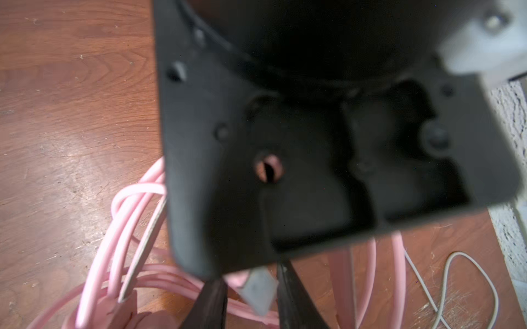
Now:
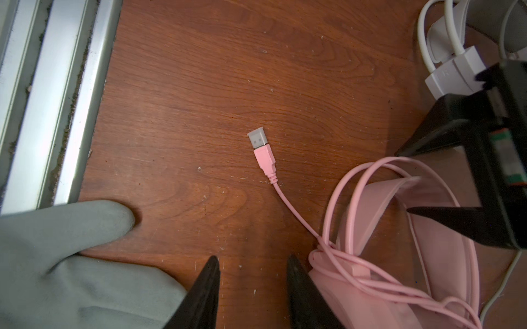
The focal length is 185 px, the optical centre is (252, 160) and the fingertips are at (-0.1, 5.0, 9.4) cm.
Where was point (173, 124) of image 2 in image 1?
out of view
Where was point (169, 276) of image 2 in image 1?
out of view
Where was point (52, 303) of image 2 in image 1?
out of view
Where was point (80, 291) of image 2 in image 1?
out of view
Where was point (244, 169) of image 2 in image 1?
[49, 247]
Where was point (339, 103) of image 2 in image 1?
[139, 114]
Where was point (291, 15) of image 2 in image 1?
[26, 53]
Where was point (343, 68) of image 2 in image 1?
[127, 76]
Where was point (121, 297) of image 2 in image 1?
out of view
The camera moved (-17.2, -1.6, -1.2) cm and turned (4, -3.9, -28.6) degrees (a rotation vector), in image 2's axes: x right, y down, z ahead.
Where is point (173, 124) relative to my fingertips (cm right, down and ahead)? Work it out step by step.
Same point in image 1: out of view, so can't triangulate
Estimated depth ≈ 16.8 cm
Right of the camera ≈ -7.2 cm
Down from the camera ≈ -3.1 cm
Offset = (right, down, depth) − fingertips = (-7.2, -3.1, 16.8) − (-0.1, 5.0, 9.4) = (-7.1, -8.1, 7.4) cm
If I closed now, would that point be between the fingertips? no
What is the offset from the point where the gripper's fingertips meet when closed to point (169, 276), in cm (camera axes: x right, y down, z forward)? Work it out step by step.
Same point in image 1: out of view, so can't triangulate
Estimated depth ≈ 15.4 cm
Right of the camera ≈ -6.9 cm
Down from the camera ≈ 9.1 cm
Offset = (right, down, depth) − fingertips = (-6.9, 9.1, 15.4) − (-0.1, 5.0, 9.4) = (-6.8, 4.1, 6.0) cm
If I closed now, would that point be between the fingertips? no
